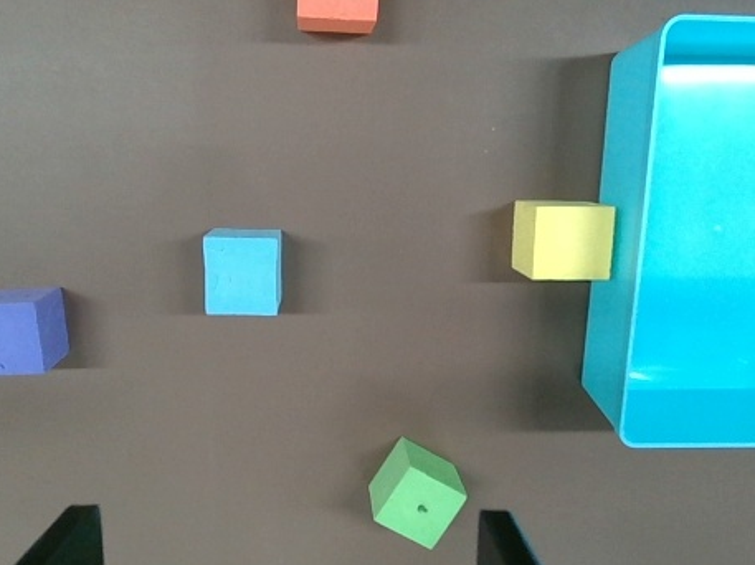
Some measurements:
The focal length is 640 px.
Reading the picture as a north-up map, is the free block at pixel (12, 329) further south than the yellow cube at pixel (562, 238)?
yes
If this photo were flipped vertically, which side of the free block at pixel (12, 329) would the yellow cube at pixel (562, 238) appear on, left or right?
right
After turning the image 90 degrees counterclockwise, is the yellow cube at pixel (562, 238) below or above the green cube at pixel (417, 488)?
above
Which half of a non-mirrored copy of this photo contains the free block at pixel (12, 329), left or right?
left
Using top-left origin pixel coordinates, which of the yellow cube at pixel (562, 238) or the green cube at pixel (417, 488) has the minimum vertical coordinate?
the yellow cube
